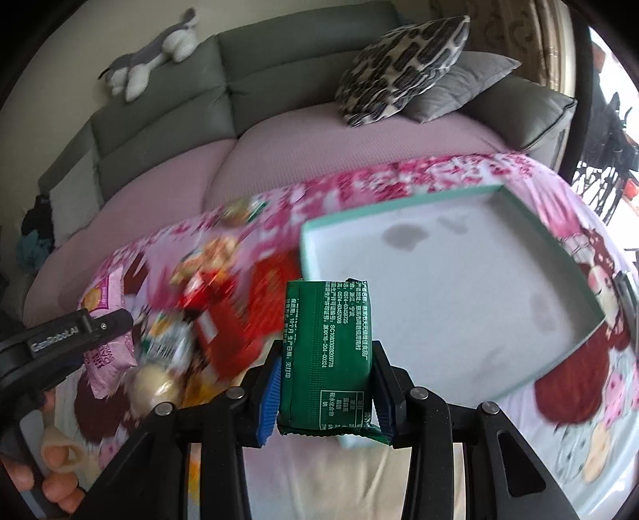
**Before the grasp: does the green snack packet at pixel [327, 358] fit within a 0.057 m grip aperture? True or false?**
true

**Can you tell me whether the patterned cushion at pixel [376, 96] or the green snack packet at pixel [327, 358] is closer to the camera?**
the green snack packet

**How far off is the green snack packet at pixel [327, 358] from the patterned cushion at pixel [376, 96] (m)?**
about 0.557 m

